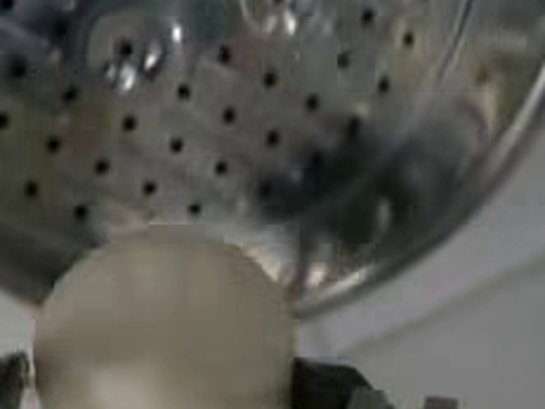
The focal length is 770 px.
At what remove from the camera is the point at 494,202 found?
566 millimetres

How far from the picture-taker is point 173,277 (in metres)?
0.216

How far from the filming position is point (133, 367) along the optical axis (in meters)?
0.208

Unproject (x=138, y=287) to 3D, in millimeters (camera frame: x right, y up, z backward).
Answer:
(-38, -23, -213)

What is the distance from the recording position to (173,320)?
0.212 metres

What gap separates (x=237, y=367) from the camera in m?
0.215

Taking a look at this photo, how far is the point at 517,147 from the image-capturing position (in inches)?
12.47

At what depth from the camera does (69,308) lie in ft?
0.698

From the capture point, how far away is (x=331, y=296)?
12.51 inches

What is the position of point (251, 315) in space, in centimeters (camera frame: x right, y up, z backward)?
(-0.7, -3.1, -22.1)

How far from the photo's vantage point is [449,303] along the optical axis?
582 mm

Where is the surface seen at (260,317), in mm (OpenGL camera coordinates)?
(-4, -32, -223)
